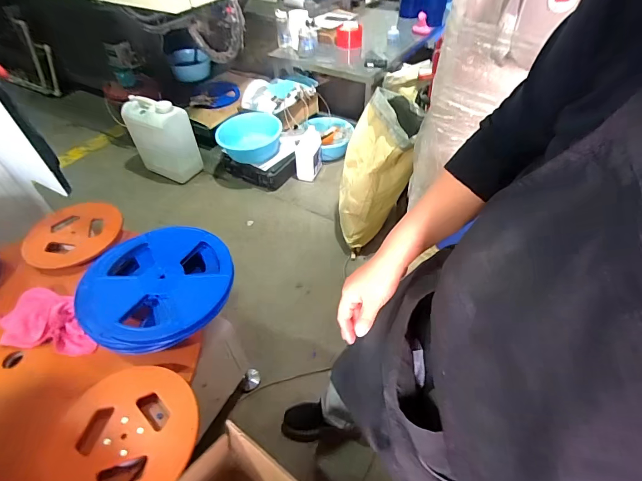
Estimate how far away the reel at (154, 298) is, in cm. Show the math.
Endpoints: (75, 290), (230, 290)
Physical span ≈ 37.7 cm
Apparent span = 230 - 75 = 155 px
Focal length ≈ 350 px
Distance = focal length * physical span / apparent span = 350 * 37.7 / 155 = 85.1 cm
